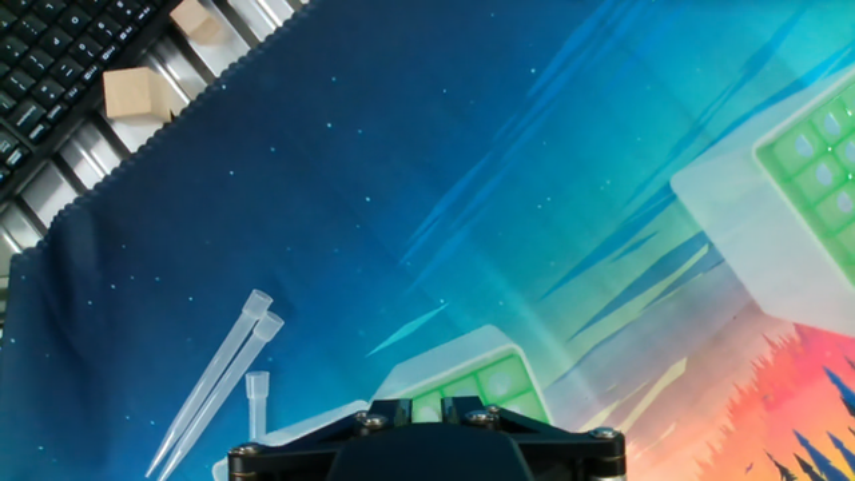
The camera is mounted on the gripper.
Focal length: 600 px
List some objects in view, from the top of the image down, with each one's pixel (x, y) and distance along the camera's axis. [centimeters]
- black keyboard: [55, 55], 40.3 cm
- wooden block: [143, 94], 39.6 cm

